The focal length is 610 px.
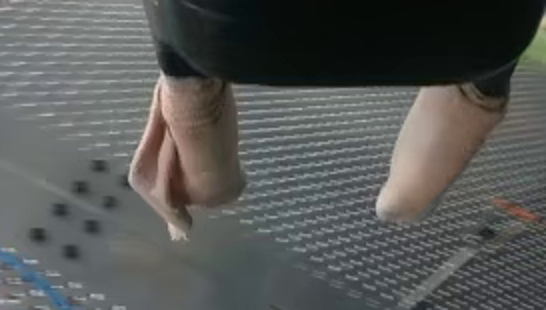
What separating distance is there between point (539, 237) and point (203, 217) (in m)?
0.43

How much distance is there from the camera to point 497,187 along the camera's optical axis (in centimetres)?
78.1

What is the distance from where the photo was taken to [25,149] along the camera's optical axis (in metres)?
0.56

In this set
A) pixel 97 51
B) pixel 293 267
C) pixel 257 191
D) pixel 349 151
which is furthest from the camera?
pixel 349 151

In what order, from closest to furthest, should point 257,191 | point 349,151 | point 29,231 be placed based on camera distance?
1. point 29,231
2. point 257,191
3. point 349,151

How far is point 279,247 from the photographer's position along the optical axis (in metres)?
0.59

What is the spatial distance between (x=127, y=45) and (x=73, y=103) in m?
0.12

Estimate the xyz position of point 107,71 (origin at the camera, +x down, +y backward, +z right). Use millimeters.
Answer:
(-91, -657, -179)

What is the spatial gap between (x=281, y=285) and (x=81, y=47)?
1.109ft

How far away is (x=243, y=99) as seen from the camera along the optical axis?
70.9cm

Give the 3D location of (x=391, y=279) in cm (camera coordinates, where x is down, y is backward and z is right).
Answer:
(12.6, -61.7, 12.0)

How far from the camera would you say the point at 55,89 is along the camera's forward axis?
24.19 inches

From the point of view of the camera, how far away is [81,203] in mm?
539

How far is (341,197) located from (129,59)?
0.28m

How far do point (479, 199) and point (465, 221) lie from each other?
51mm

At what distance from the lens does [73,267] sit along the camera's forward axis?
50.0 centimetres

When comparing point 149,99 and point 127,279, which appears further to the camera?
point 149,99

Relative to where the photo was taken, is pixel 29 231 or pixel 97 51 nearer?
pixel 29 231

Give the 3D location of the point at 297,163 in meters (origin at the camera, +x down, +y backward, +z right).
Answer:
(0.009, -0.673, 0.027)

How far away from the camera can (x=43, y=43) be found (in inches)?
25.51

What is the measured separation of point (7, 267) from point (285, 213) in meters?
0.26

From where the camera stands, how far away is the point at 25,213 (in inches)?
20.26
